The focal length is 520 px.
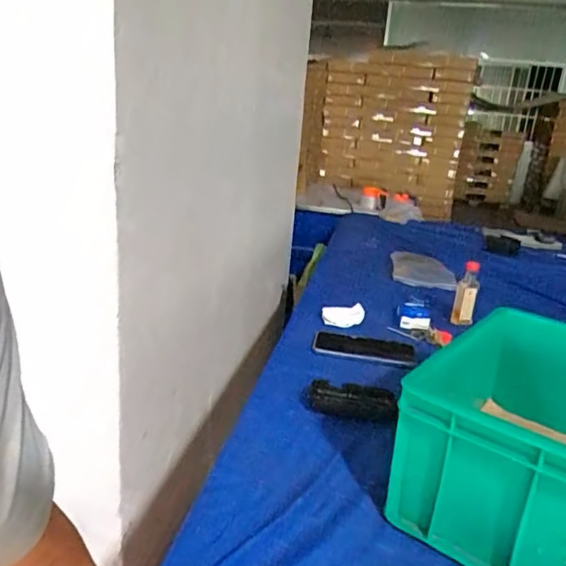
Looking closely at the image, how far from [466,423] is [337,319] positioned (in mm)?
520

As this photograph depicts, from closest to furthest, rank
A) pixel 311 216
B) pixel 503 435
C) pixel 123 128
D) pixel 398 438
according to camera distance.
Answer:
pixel 503 435 → pixel 398 438 → pixel 123 128 → pixel 311 216

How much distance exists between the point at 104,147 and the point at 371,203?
1.426 m

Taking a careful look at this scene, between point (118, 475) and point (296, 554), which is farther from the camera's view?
point (118, 475)

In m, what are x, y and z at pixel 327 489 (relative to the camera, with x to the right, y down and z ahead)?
(0.044, 0.205, 0.517)

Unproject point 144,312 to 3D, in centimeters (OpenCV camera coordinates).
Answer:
(-25.6, 5.5, 95.9)

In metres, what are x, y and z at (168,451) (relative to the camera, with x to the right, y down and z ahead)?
(-0.244, 0.360, 1.111)

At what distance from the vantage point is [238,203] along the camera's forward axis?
1.434m

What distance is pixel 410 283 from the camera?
48.18 inches

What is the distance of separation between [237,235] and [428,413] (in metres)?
1.105

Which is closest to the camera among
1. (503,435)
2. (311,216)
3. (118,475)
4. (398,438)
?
(503,435)

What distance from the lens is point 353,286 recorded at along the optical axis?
1.298 meters

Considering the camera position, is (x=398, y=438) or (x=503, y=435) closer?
(x=503, y=435)

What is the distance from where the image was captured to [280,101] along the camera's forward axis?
4.426ft

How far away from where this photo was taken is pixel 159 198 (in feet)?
2.852

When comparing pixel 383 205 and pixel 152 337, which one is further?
pixel 383 205

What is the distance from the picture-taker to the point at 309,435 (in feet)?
2.003

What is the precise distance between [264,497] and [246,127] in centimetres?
101.7

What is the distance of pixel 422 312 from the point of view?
0.950 meters

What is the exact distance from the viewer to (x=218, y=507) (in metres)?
0.481

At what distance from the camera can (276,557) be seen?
0.434m

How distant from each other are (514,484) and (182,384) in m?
0.839

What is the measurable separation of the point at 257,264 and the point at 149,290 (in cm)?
62.0
